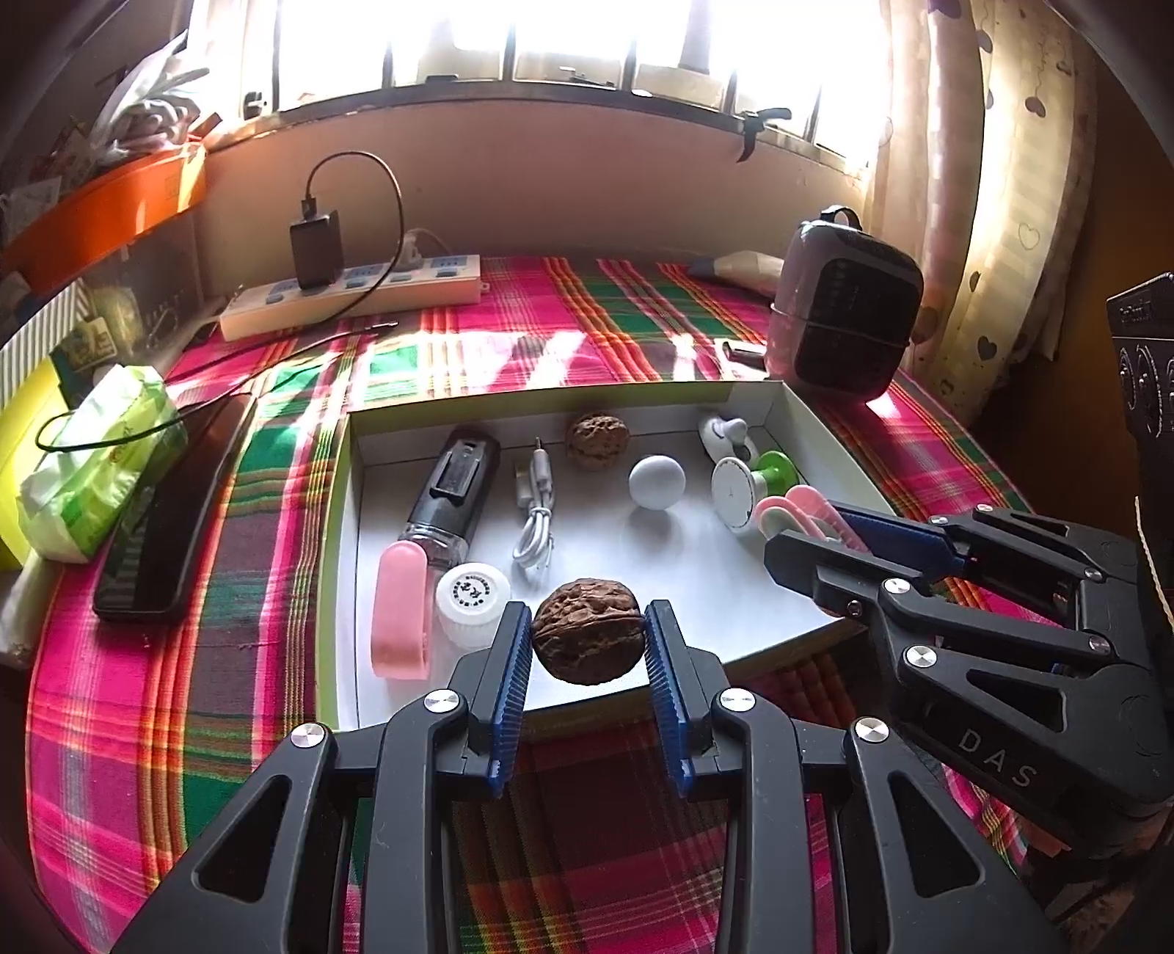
Judging by the image, which way, down or up, should the white box located at 740,631 go to reach the small white toy?
(A) down
(B) up

(B)

Compared with the pink case located at 401,610, is the white box located at 740,631 further right or left in the photo?
(A) right
(B) left

(A)

If the robot picked up the small heater, would it need to carry it left or right to reach the white ball?
(A) right
(B) left

(B)

